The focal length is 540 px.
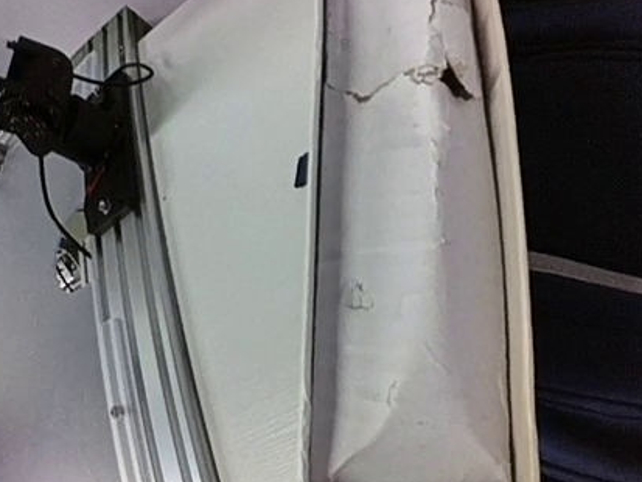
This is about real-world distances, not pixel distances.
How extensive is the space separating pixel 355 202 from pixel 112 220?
44.3cm

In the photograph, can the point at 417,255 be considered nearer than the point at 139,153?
Yes

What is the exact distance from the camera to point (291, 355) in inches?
14.45

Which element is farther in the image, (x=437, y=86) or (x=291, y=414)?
(x=291, y=414)

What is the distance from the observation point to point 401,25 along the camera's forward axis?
9.9cm

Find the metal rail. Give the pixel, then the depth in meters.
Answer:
(132,381), 0.421 meters

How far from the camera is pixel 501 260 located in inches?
3.64

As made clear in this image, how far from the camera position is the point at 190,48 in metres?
0.54

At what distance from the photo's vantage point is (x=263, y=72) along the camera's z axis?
470mm

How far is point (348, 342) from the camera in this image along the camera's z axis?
0.09 meters

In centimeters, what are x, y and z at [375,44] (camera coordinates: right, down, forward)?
(1.1, -3.8, 10.0)

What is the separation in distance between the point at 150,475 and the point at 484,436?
37.2 centimetres

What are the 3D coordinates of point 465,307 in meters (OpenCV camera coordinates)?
(0.025, 0.011, 0.088)

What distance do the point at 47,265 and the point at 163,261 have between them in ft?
0.64

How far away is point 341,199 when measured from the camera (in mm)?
96

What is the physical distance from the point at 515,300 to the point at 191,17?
571mm

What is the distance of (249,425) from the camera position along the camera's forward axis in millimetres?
366
